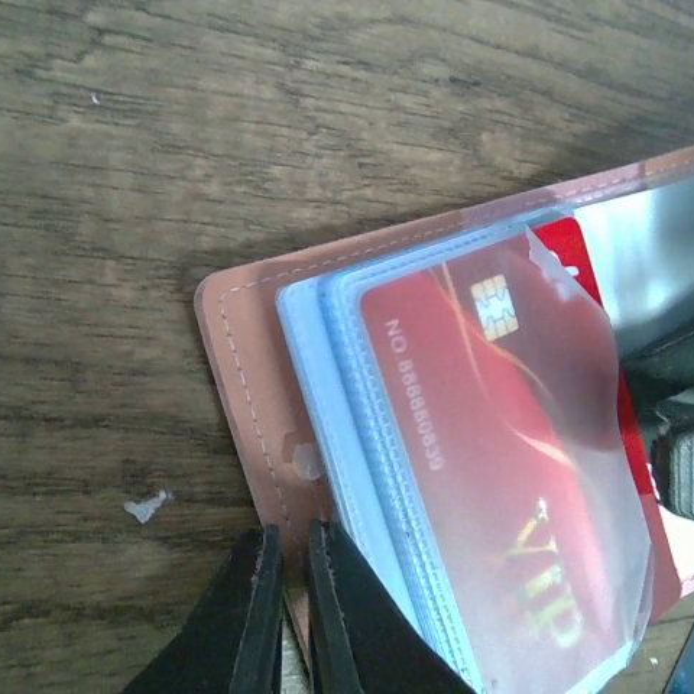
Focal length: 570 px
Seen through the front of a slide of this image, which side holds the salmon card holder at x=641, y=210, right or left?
right
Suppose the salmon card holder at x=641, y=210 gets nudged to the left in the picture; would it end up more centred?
yes
